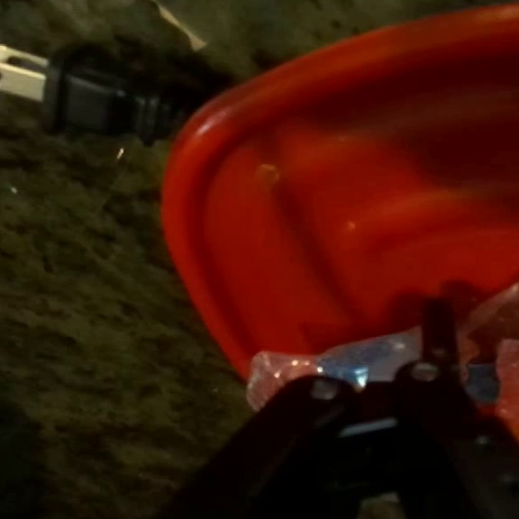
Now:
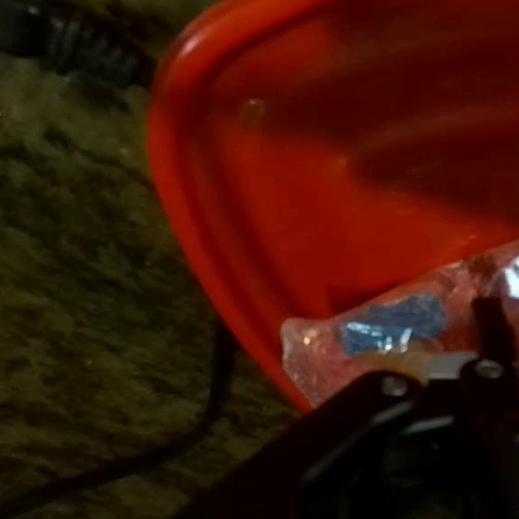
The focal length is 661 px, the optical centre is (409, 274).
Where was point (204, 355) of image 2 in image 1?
hidden
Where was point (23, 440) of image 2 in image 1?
[150, 461]
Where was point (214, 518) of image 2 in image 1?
on the gripper
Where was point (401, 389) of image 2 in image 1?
on the gripper
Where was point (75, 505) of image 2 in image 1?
out of view
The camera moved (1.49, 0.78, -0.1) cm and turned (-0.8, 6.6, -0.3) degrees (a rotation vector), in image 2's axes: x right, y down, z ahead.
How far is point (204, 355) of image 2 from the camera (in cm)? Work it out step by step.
Match in image 1: hidden, so can't triangulate
Estimated depth ≈ 23.4 cm
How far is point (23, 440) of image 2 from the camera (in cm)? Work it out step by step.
Match in image 1: (150, 461)
Lens distortion: small
With the camera's turn undone = (150, 461) rotated by (0.8, -6.6, 0.3) degrees = (58, 459)
Parallax in x = 58 - 23 = 35 px
Pixels from centre = 58 - 409 = -351 px
Depth = (focal length × move right - pixels from centre × move ahead) / parallax = (661 × 1.49 - (-351) × (-0.1)) / 35 = (984.89 - 35.1) / 35 = 949.79 / 35 = 27.1 cm
